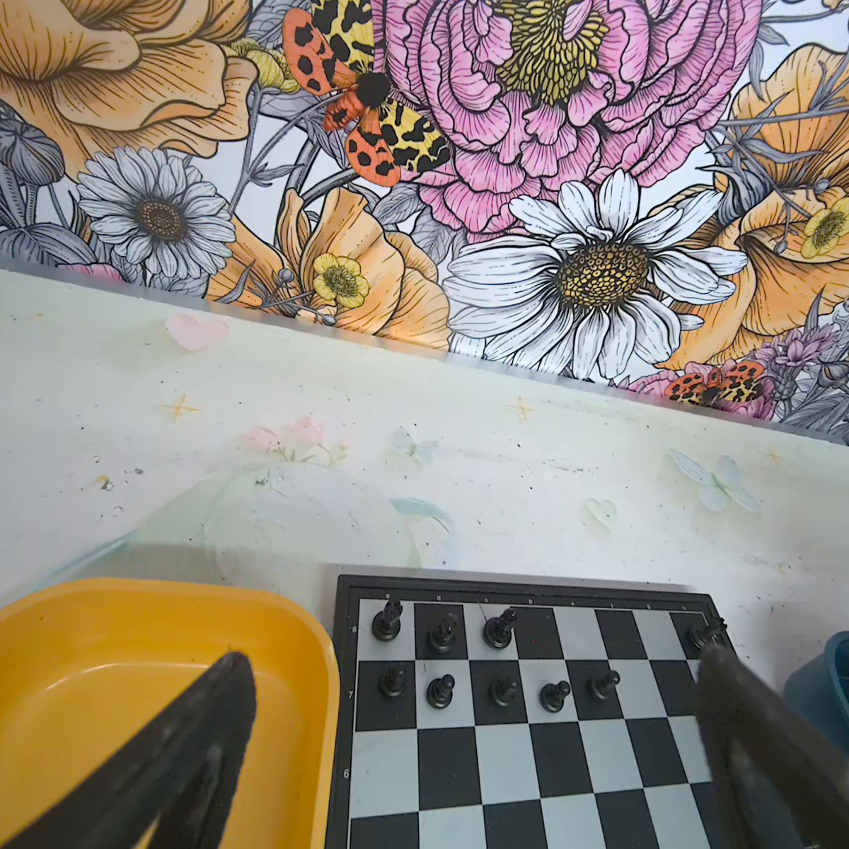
<question>you're the gripper. is the yellow tray at (64, 673) less than 50 cm from your fingertips?</question>
<answer>Yes.</answer>
<question>How far apart are the fingertips and the board at (474, 773)? Tell me briefly.</question>
<answer>Distance from the fingertips to the board at (474, 773): 22.8 cm.</answer>
